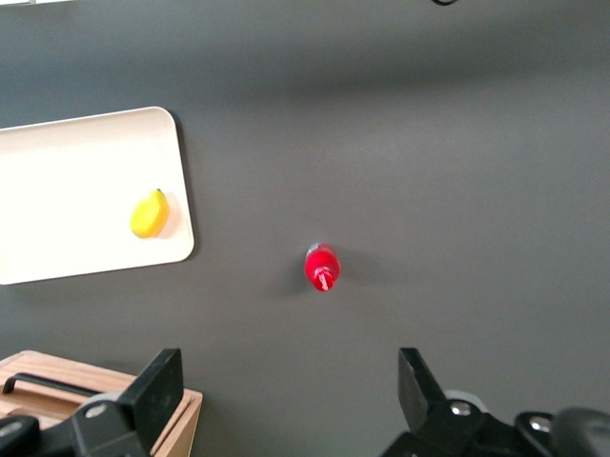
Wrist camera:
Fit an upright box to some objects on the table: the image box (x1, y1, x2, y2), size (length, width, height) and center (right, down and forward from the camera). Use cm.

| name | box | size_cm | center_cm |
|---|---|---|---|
| red bottle | [304, 244, 340, 291] | [5.2, 5.2, 12.9] | [2.8, 5.6, 58.4] |

